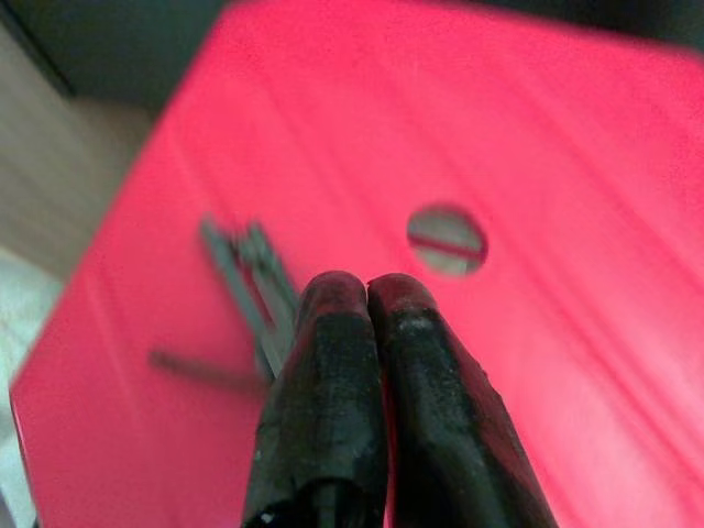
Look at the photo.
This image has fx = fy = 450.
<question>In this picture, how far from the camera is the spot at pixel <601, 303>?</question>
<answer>14.7 cm</answer>
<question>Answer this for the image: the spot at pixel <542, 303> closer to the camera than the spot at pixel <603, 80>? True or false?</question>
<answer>True</answer>
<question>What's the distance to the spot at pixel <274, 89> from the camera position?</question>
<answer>19.0 cm</answer>
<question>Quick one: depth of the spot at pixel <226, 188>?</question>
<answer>17.1 cm</answer>
